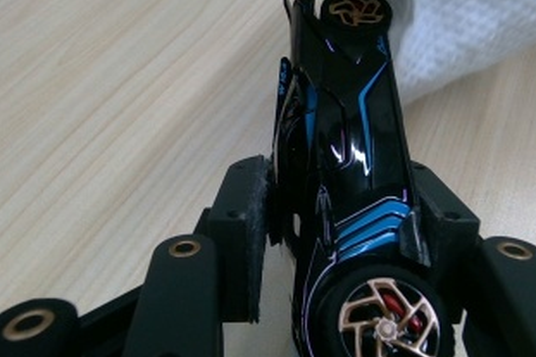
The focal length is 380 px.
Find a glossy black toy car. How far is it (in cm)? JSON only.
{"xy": [369, 321], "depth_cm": 6.5}
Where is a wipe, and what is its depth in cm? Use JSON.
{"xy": [479, 4], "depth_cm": 13.2}
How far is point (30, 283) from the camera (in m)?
0.14
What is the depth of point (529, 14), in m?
0.14
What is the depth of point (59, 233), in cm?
15.6
